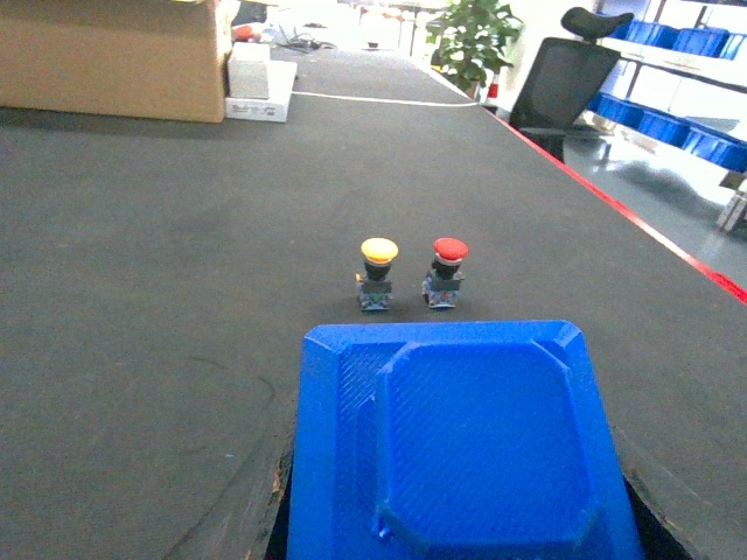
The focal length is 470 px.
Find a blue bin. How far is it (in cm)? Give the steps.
Pixel: (452, 440)
Edge pixels: (295, 440), (611, 440)
Span in pixels = 611 − 295 = 316 px
Physical span ≈ 4.6 cm
Distance from the camera = focal length × physical span ÷ span in pixels = 470 × 4.6 ÷ 316 = 6.8 cm
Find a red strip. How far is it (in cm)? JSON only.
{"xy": [698, 265], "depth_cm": 73.7}
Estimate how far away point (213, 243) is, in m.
0.628
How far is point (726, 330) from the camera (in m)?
0.591
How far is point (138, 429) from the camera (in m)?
0.375
